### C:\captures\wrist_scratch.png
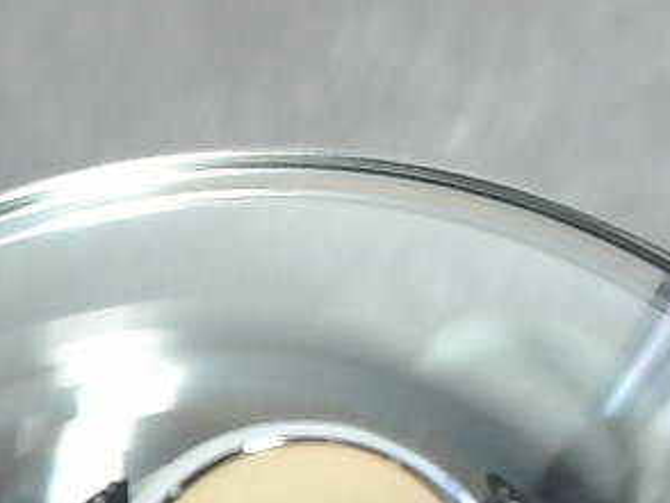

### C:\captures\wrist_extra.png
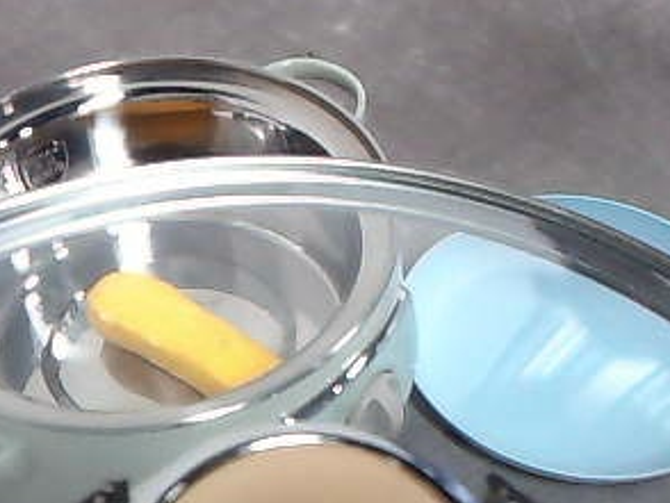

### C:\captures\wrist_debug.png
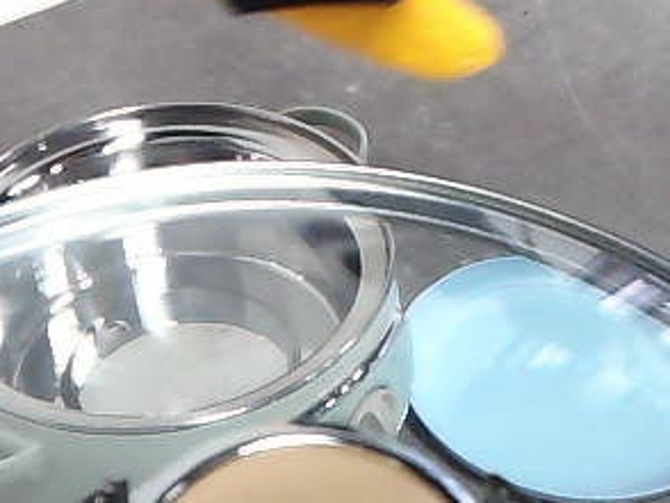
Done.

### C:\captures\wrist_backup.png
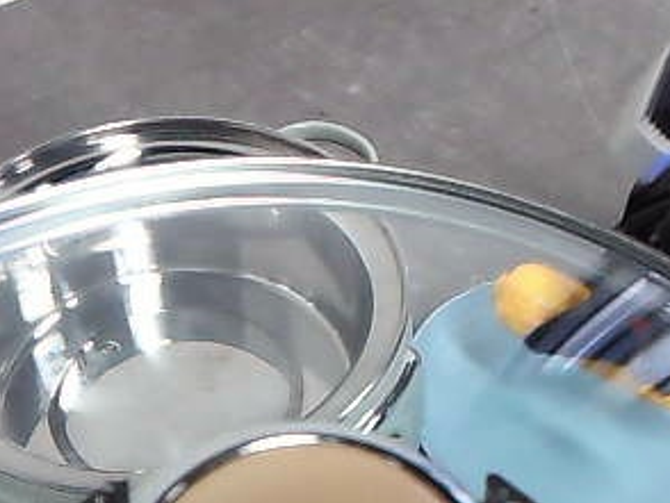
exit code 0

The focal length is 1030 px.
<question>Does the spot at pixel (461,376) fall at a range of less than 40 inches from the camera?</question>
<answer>Yes.</answer>
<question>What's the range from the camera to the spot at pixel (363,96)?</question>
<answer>Around 31.4 inches.</answer>
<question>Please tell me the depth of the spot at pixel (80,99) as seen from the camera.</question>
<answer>Around 31.3 inches.</answer>
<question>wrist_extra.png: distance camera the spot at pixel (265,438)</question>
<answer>Around 4.2 inches.</answer>
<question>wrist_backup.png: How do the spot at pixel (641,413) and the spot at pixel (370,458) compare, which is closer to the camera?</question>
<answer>The spot at pixel (370,458).</answer>
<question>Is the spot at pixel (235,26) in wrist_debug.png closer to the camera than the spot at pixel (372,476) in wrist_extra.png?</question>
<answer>No.</answer>
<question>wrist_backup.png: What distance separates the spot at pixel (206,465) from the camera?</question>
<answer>Around 4.2 inches.</answer>
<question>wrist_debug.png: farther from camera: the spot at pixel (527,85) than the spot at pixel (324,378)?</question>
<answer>Yes.</answer>
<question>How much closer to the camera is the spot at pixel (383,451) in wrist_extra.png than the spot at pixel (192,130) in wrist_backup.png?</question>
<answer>17.8 inches.</answer>
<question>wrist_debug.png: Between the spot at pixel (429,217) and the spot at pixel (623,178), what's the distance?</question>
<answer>Around 23.1 inches.</answer>
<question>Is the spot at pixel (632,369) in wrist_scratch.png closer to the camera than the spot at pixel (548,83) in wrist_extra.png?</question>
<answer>Yes.</answer>
